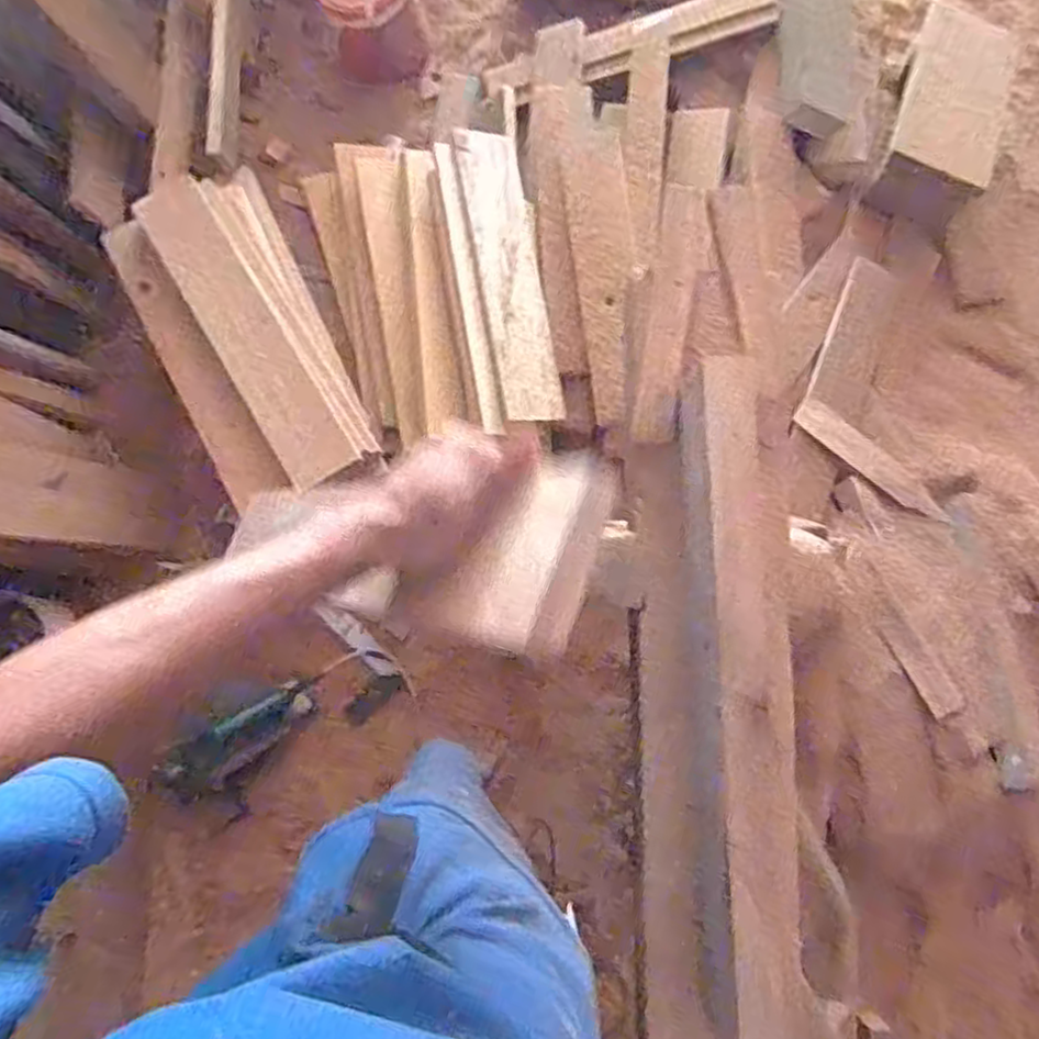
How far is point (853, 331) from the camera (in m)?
1.500
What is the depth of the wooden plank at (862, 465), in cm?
148.1
